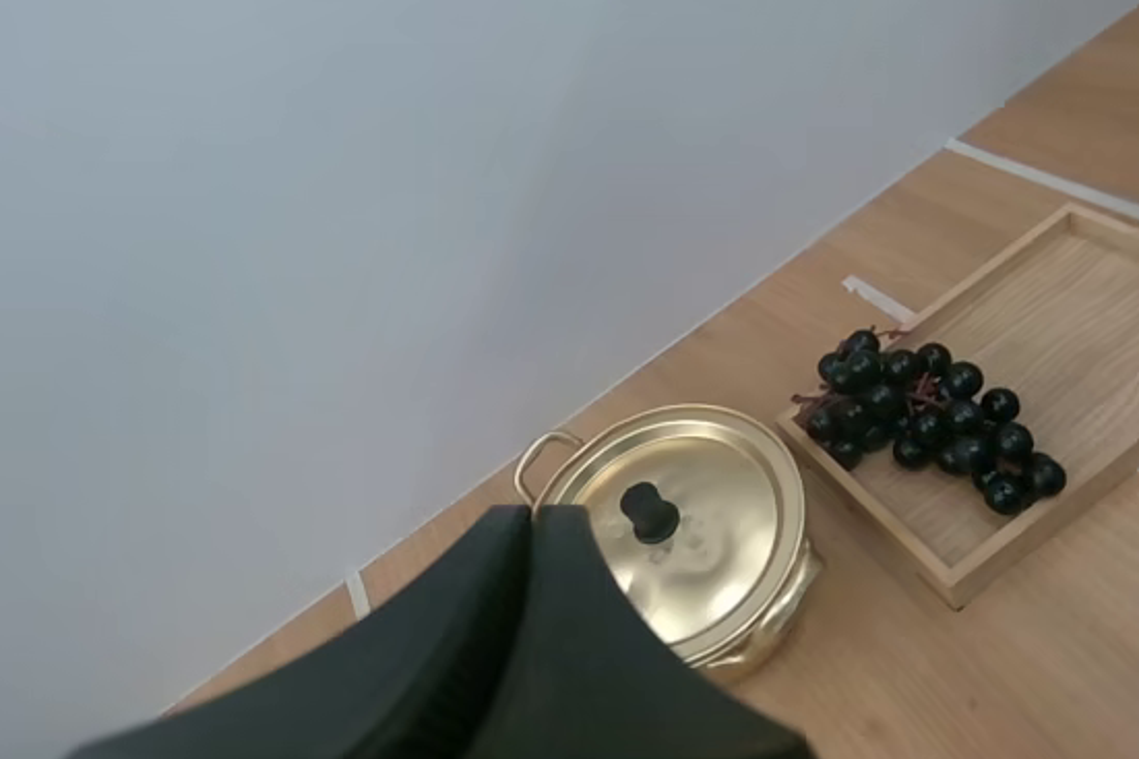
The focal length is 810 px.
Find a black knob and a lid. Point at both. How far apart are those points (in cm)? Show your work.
Black knob: pixel (656, 515), depth ≈ 43.4 cm
Lid: pixel (687, 489), depth ≈ 46.0 cm
Offset across the image ≈ 2.1 cm
Depth offset = 46.0 - 43.4 = 2.6 cm
Total distance = √(offset across the image² + depth offset²) = √(2.1² + 2.6²) = 3.3 cm
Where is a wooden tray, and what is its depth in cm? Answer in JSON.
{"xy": [1119, 329], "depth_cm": 49.1}
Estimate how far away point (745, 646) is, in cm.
38.7
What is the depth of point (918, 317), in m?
0.544
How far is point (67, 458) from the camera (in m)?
0.488
